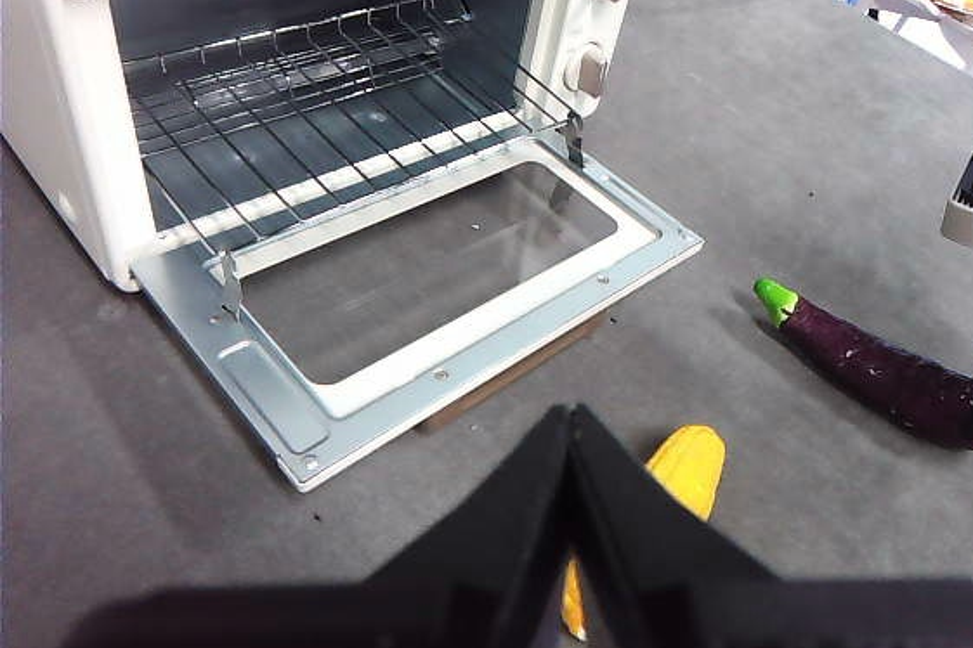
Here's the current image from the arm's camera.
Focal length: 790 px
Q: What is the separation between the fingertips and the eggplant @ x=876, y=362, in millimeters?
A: 414
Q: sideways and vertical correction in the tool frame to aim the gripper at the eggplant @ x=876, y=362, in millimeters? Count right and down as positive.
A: 190, 153
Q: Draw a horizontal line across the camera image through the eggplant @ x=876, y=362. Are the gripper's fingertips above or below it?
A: below
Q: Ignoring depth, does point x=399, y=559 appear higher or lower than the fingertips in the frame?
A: lower
